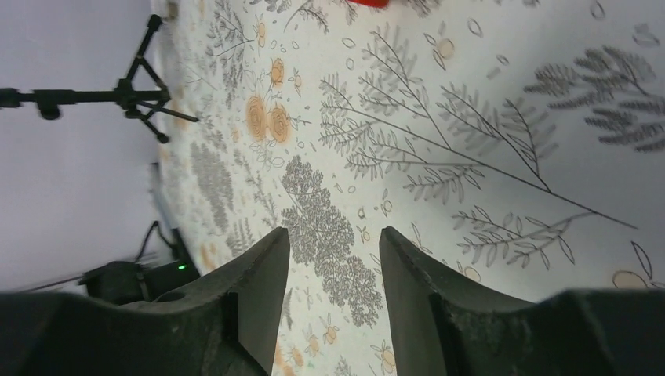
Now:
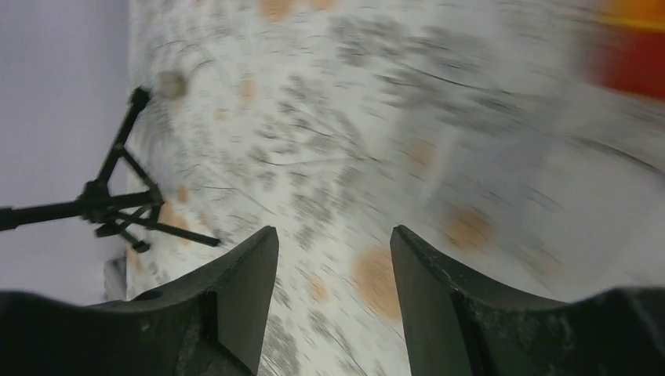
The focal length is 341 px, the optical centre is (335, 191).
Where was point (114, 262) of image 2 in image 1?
[155, 164]
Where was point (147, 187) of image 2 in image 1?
[159, 88]
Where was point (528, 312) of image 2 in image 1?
on the gripper
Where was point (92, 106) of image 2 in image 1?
[132, 36]
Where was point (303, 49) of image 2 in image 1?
out of view
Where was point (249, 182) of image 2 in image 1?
[206, 72]
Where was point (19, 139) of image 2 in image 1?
[85, 60]
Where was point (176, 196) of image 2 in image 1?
[178, 95]
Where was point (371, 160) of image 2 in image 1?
[246, 43]
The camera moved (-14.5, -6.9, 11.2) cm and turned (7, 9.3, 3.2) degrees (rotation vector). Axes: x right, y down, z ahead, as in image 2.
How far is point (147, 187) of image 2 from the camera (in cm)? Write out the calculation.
Same point in image 1: (159, 88)
Lens distortion: small
With the camera's turn undone = (159, 88) rotated by (-7, -9.3, -3.2) degrees = (83, 136)
Parallax in x = 83 - 147 = -64 px
Pixels from centre = 83 - 335 = -252 px
Depth = (focal length · move right - pixels from centre · move ahead) / parallax = (341 · (-14.5) - (-252) · 11.2) / (-64) = (-4944.5 - (-2822.4)) / (-64) = -2122.1 / (-64) = 33.2 cm
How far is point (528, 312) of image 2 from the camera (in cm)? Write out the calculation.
Same point in image 1: it moves with the camera, so can't triangulate
Estimated depth ≈ 4.2 cm
